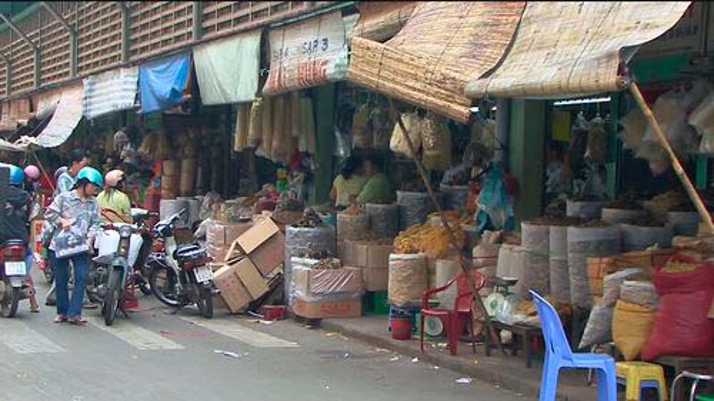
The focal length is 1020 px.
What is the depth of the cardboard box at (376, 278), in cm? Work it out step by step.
Opposite edges: (362, 278), (388, 278)
Real span ≈ 30.1 cm
Span in the image = 388 - 362 = 26 px
Depth = focal length * real span / span in the image = 1020 * 30.1 / 26 = 1180.8 cm
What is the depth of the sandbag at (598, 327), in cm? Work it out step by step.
Opposite edges: (600, 305), (585, 350)
Real span ≈ 36.7 cm
Span in the image = sqrt((600 - 585)^2 + (350 - 305)^2) = 47 px
Depth = focal length * real span / span in the image = 1020 * 36.7 / 47 = 796.5 cm
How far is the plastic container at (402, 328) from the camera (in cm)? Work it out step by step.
Opposite edges: (400, 318), (400, 340)
Real span ≈ 22.4 cm
Span in the image = 340 - 318 = 22 px
Depth = focal length * real span / span in the image = 1020 * 22.4 / 22 = 1038.5 cm
